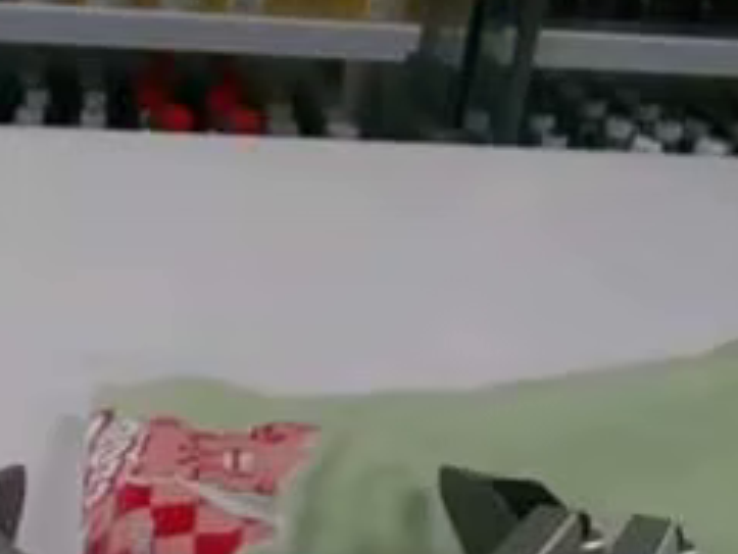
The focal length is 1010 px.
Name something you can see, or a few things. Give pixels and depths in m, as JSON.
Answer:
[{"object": "green fabric", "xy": [724, 506], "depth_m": 0.339}]

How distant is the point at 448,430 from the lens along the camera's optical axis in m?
0.350

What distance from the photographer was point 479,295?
437 millimetres

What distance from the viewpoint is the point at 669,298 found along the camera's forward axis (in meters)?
0.466

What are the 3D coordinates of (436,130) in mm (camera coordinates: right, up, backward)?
(66, 155, -1092)

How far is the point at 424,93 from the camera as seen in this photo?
3.647 ft

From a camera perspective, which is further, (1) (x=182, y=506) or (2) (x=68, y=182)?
(2) (x=68, y=182)

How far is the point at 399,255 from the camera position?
45.5 cm

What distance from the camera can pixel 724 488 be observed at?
347 mm

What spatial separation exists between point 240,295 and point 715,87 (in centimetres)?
127.3

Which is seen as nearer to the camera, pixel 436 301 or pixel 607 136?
pixel 436 301

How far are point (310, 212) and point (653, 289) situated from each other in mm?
153

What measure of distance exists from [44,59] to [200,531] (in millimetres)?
1082

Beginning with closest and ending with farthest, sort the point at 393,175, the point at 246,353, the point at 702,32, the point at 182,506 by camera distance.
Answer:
1. the point at 182,506
2. the point at 246,353
3. the point at 393,175
4. the point at 702,32

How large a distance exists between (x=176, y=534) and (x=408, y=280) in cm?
19.0

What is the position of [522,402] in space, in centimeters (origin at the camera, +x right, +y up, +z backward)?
(5.2, -4.4, -37.3)

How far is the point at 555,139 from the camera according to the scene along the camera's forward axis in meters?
1.294

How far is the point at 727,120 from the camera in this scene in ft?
4.810
